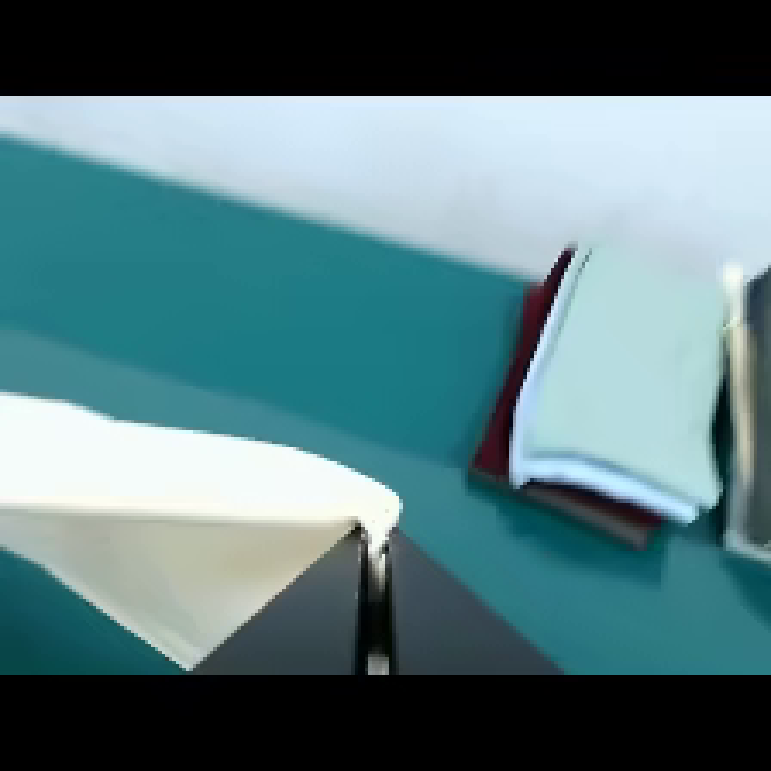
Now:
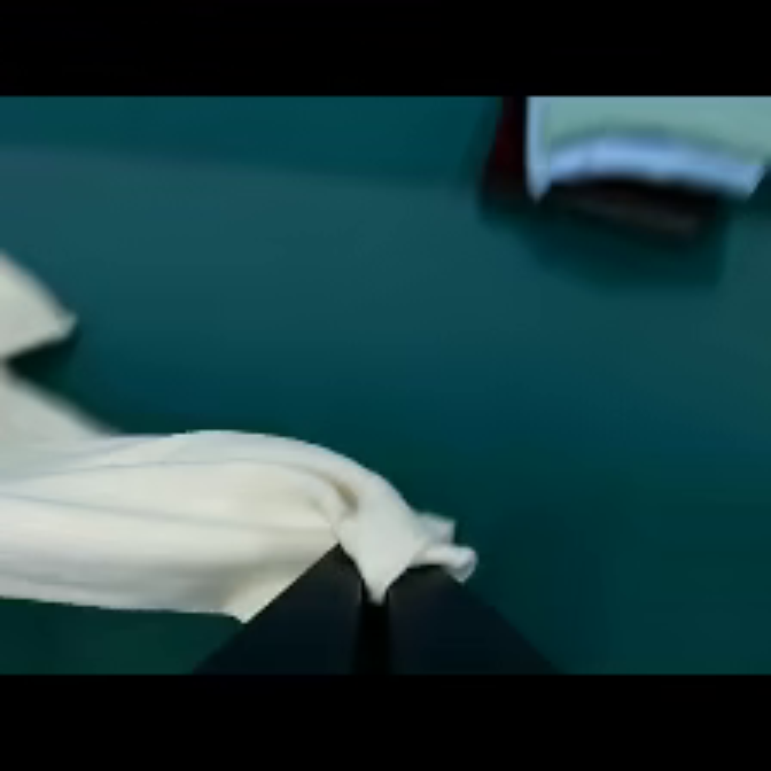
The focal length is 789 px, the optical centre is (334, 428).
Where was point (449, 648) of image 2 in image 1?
on the gripper
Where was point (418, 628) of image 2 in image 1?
on the gripper
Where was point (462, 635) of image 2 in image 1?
on the gripper
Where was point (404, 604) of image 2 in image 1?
on the gripper
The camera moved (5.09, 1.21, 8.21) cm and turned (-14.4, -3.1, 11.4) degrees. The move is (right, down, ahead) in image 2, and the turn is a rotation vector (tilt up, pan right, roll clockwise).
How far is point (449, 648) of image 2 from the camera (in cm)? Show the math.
Match in image 1: it moves with the camera, so can't triangulate
Depth by eye ~ 11.0 cm
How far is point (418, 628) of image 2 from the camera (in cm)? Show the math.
Match in image 1: it moves with the camera, so can't triangulate
Depth by eye ~ 12.0 cm
